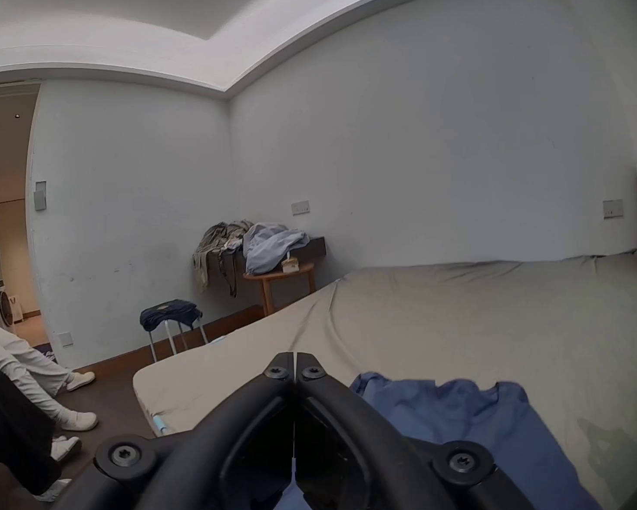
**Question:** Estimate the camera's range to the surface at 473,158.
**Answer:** It's 1175 millimetres away.

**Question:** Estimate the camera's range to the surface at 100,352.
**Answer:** It's 1234 millimetres away.

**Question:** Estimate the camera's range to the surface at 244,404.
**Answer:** It's 67 millimetres away.

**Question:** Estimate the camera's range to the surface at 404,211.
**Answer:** It's 1485 millimetres away.

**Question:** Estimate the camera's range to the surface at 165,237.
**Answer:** It's 1733 millimetres away.

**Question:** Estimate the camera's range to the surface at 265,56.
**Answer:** It's 1658 millimetres away.

